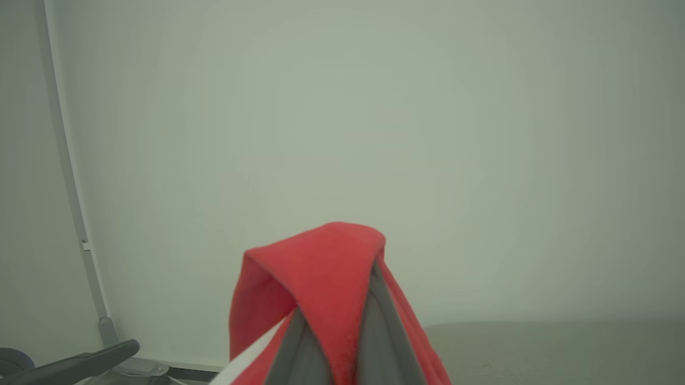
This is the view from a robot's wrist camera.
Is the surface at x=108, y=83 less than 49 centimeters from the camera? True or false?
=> false
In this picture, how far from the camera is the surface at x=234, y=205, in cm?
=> The surface at x=234, y=205 sits about 71.4 centimeters away.
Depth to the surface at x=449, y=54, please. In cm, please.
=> Approximately 55.8 centimeters.
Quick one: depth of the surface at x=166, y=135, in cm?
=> That's 69.4 centimeters.
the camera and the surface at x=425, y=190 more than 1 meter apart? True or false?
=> false
